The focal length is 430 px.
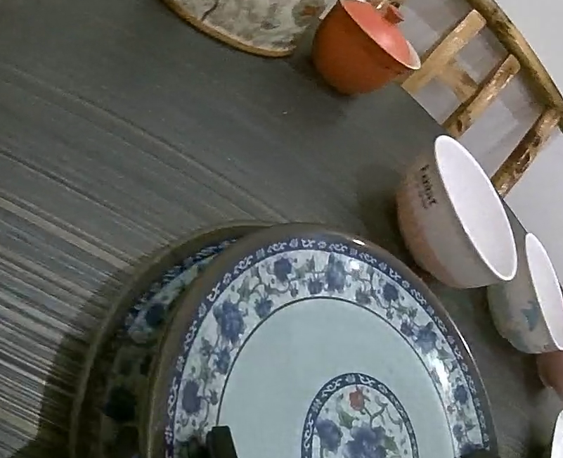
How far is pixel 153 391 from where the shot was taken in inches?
3.93

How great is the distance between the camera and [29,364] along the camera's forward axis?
12.7 centimetres

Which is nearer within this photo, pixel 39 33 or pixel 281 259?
pixel 281 259

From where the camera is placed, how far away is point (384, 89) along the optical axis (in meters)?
0.439

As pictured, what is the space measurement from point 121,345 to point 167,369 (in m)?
0.031

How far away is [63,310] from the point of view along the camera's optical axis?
145 millimetres

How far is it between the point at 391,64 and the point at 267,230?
22.7cm

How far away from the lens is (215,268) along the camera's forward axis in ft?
0.438

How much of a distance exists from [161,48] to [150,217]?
13.0 centimetres

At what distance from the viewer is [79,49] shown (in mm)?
213

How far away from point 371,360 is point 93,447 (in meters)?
0.124

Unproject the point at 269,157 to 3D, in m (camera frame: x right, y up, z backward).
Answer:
(-0.006, 0.043, -0.260)

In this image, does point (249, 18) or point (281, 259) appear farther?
point (249, 18)

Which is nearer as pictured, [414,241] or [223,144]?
[223,144]

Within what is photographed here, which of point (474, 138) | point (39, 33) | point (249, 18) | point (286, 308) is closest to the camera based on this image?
point (286, 308)

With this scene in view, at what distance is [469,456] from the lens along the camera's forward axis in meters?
0.184

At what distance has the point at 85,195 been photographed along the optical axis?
6.82 inches

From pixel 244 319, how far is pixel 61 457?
81 mm

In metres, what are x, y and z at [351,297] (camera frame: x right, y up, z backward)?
(0.031, -0.029, -0.187)

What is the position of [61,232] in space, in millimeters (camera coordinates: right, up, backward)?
(-88, 1, -158)

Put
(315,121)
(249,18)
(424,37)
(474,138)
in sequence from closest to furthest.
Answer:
(249,18)
(315,121)
(424,37)
(474,138)

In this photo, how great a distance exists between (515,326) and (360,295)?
23.9cm

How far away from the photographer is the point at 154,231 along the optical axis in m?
0.186
